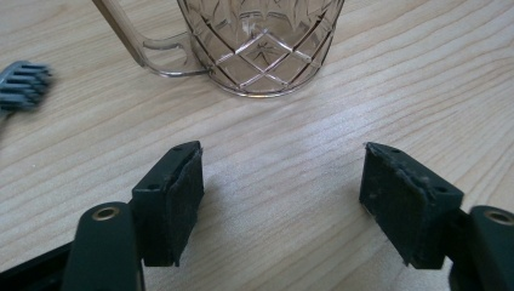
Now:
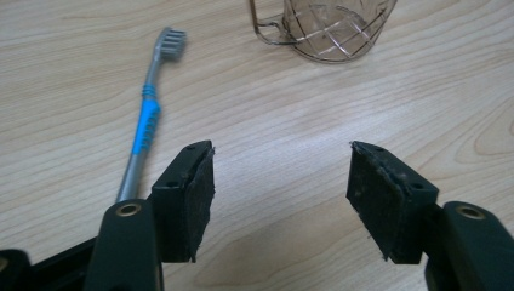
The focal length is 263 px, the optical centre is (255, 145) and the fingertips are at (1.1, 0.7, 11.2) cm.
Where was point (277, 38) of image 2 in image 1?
[180, 66]
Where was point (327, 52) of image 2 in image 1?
[252, 83]
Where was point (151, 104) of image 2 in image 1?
out of view
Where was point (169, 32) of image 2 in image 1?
[20, 68]
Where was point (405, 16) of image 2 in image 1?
[366, 19]
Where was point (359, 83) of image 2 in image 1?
[305, 124]
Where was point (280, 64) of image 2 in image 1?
[188, 104]
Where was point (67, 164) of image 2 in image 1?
out of view
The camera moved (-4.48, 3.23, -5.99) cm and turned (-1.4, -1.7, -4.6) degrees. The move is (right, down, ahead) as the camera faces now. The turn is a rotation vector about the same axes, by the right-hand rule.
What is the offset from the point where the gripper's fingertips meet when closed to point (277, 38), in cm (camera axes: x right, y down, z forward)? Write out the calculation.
Match in image 1: (180, 66)
Lens distortion: small
Without the rotation = (180, 66) rotated by (1.4, 1.7, 4.6) degrees = (195, 54)
Shift in x = 195 - 277 = -82 px
Pixels from centre = 195 - 255 = -60 px
Depth = (focal length · move right - pixels from centre · move ahead) / shift = (263 · (-4.48) - (-60) · (-5.99)) / (-82) = (-1178.24 - 359.4) / (-82) = -1537.64 / (-82) = 18.8 cm
Right of the camera = (x - centre x) · depth / focal length = (277 - 255) · 18.8 / 263 = 1.6 cm
Down from the camera = (y - centre y) · depth / focal length = (38 - 145) · 18.8 / 263 = -7.6 cm
Offset = (right, down, depth) - fingertips = (1.6, -7.6, 18.8) - (1.1, 0.7, 11.2) = (0.5, -8.3, 7.6) cm
Between the fingers? no
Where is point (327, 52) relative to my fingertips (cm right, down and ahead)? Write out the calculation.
Match in image 1: (252, 83)
Lens distortion: small
Without the rotation = (252, 83) rotated by (1.4, 1.7, 4.6) degrees = (265, 76)
Shift in x = 265 - 327 = -62 px
Pixels from centre = 265 - 255 = 10 px
Depth = (focal length · move right - pixels from centre · move ahead) / shift = (263 · (-4.48) - 10 · (-5.99)) / (-62) = (-1178.24 - (-59.9)) / (-62) = -1118.34 / (-62) = 18.0 cm
Right of the camera = (x - centre x) · depth / focal length = (327 - 255) · 18.0 / 263 = 4.9 cm
Down from the camera = (y - centre y) · depth / focal length = (52 - 145) · 18.0 / 263 = -6.4 cm
Offset = (right, down, depth) - fingertips = (4.9, -6.4, 18.0) - (1.1, 0.7, 11.2) = (3.8, -7.1, 6.8) cm
Between the fingers? no
